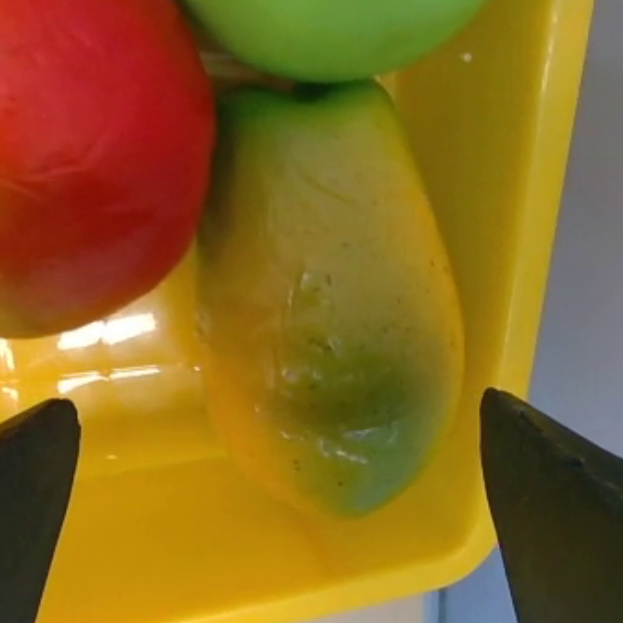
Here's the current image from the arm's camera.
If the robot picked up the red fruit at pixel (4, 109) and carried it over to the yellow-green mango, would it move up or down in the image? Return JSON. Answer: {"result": "down"}
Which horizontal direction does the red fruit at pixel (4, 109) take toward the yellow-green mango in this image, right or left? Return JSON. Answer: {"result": "right"}
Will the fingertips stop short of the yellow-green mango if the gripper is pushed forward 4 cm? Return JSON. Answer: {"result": false}
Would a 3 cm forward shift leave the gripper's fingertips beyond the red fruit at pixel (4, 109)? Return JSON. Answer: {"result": true}
